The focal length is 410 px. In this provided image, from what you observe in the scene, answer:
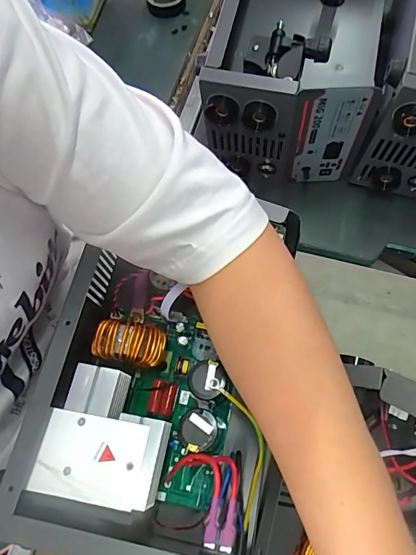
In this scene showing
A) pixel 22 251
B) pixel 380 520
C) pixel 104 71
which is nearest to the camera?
pixel 380 520

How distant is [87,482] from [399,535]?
0.626ft

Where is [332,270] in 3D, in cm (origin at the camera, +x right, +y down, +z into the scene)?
(14.4, -0.8, 46.6)

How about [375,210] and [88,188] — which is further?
[375,210]

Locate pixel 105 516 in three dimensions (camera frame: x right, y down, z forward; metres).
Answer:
(-0.065, 0.153, 0.272)

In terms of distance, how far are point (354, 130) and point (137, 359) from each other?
1.011 ft

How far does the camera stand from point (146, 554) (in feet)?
0.825

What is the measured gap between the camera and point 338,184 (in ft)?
1.613

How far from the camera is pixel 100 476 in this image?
28.0 cm

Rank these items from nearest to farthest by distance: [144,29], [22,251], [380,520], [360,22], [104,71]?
[380,520] < [104,71] < [22,251] < [360,22] < [144,29]

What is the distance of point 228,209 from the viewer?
9.71 inches

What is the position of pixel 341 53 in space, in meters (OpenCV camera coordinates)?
(0.180, -0.302, 0.537)

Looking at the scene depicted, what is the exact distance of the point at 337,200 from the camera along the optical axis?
1.594 feet

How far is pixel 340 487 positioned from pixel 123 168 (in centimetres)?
20.1

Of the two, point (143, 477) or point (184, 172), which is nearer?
point (184, 172)

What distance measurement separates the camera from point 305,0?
49.9 cm

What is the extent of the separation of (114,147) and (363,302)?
1.111 feet

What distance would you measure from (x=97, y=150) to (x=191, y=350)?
0.684 feet

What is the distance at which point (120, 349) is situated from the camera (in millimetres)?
327

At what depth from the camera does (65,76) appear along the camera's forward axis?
0.208m

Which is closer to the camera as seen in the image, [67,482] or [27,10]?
[27,10]

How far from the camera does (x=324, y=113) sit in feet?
1.264

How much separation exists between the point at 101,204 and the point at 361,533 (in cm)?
21.8
